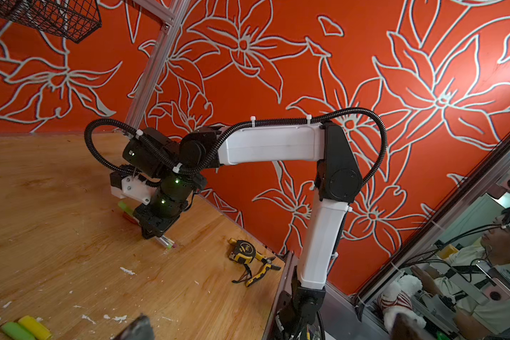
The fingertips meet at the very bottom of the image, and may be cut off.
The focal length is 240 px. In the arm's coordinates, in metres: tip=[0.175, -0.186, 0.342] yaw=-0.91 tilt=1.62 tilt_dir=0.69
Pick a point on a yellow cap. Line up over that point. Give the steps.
Yellow cap: at (37, 329)
Where the gripper would land: below the image
Offset right in the image ≈ -0.150 m
Offset up in the image ≈ 0.160 m
Image right, in the arm's axes = (cos(yaw), sin(yaw)) = (cos(-0.91), sin(-0.91)) = (0.614, -0.790)
Image up, in the arm's axes = (-sin(yaw), cos(yaw)) = (0.790, 0.614)
Move = offset right · image right + offset up · image up = -0.150 · (0.614, -0.790) + 0.160 · (0.790, 0.614) = (0.034, 0.217) m
Target = tip + move = (0.175, -0.186) + (0.034, 0.217) = (0.209, 0.031) m
Length of the move = √(0.034² + 0.217²) = 0.220 m
Lined up before moving (within 0.02 m)? 0.220 ≥ 0.02, so no
